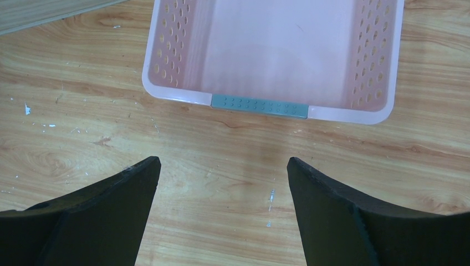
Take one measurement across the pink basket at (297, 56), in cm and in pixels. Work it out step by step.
True size: about 20.7 cm
Edge pixels: (148, 40), (397, 63)
Apparent size = sqrt((397 - 148)^2 + (63 - 40)^2) = 250 px
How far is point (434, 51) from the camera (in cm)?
26.5
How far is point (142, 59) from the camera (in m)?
0.30
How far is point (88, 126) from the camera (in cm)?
29.8
